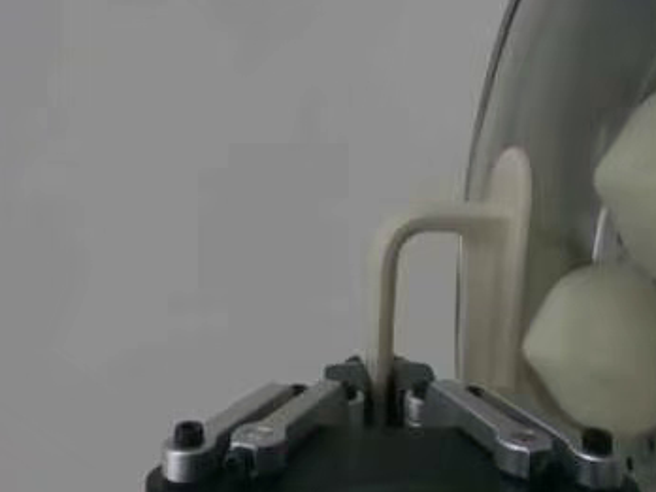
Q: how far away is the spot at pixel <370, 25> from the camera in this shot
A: 444 mm
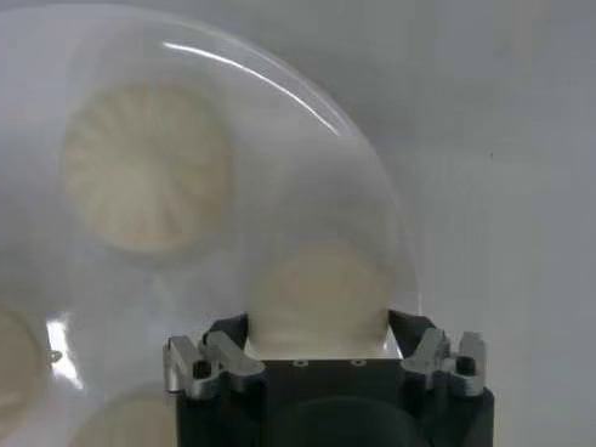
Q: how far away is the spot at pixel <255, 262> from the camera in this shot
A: 251 mm
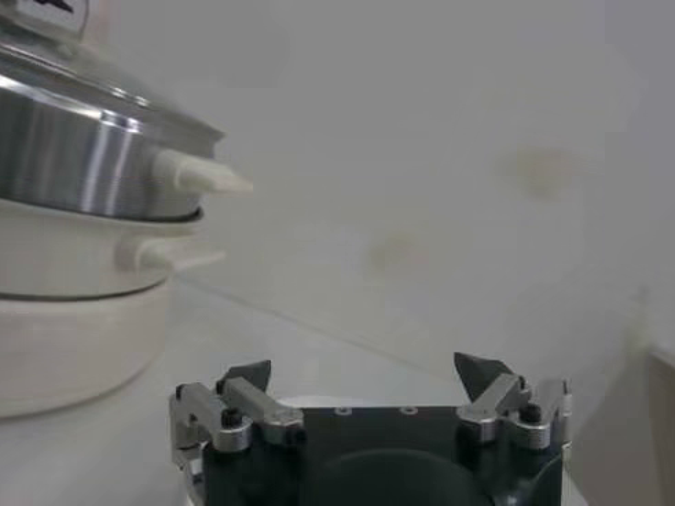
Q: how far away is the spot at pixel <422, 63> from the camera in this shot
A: 604 mm
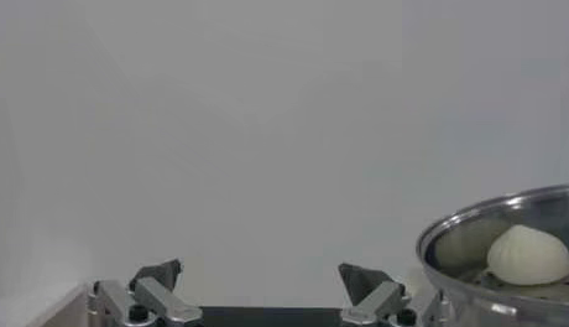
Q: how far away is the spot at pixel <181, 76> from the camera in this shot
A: 655 mm
